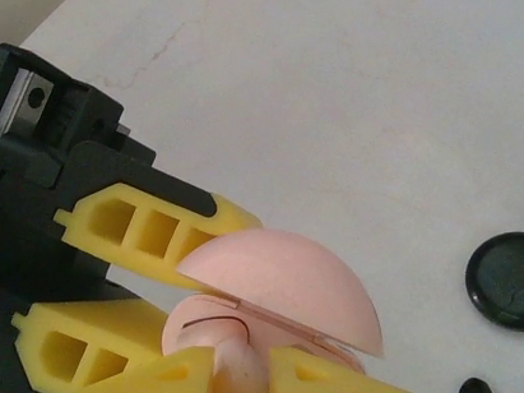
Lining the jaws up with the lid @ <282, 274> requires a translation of 0.008m to the right and 0.013m up.
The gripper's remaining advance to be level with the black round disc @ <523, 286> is 0.126m.
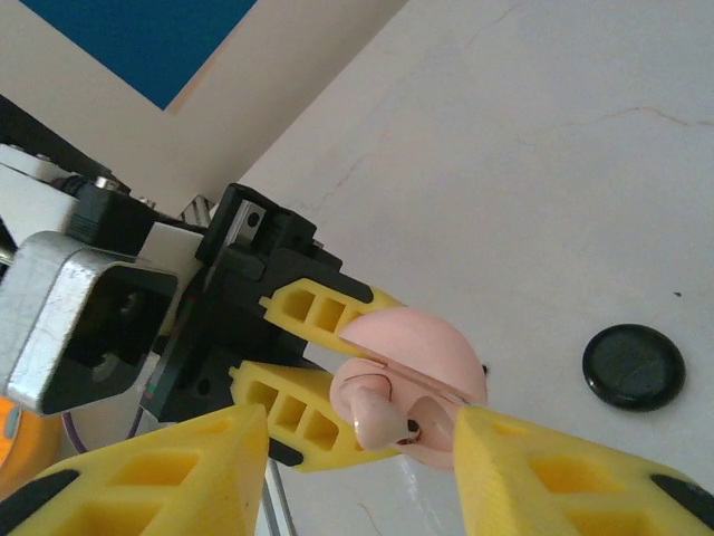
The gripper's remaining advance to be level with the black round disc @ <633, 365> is 0.122m.
